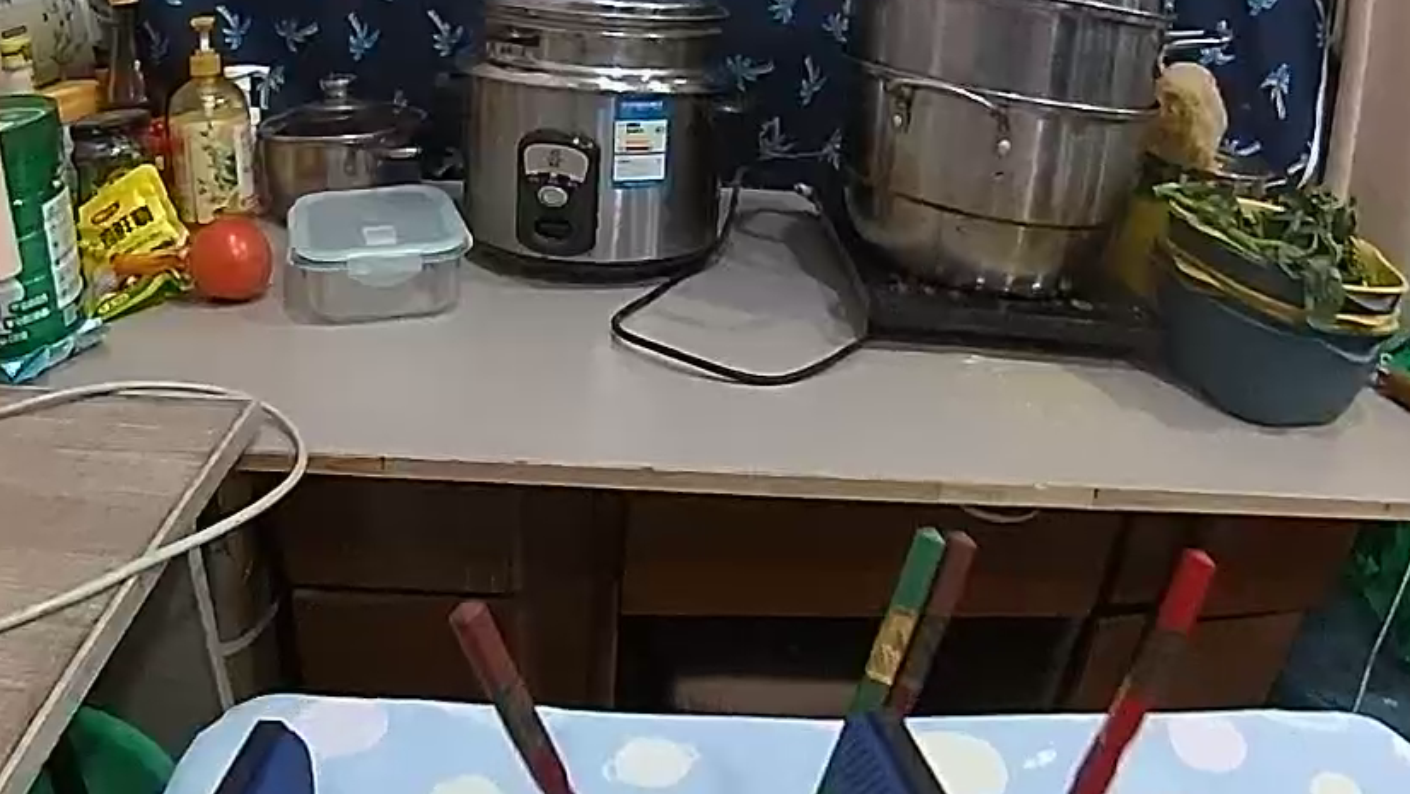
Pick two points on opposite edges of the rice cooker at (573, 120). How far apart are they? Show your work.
Actual size ≈ 22.8 cm
Endpoints: (466, 119), (723, 122)
Size in the image = √((723 − 466)² + (122 − 119)²) = 257 px
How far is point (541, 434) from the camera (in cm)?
69.0
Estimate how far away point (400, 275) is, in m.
0.82
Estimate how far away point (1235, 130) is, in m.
0.96
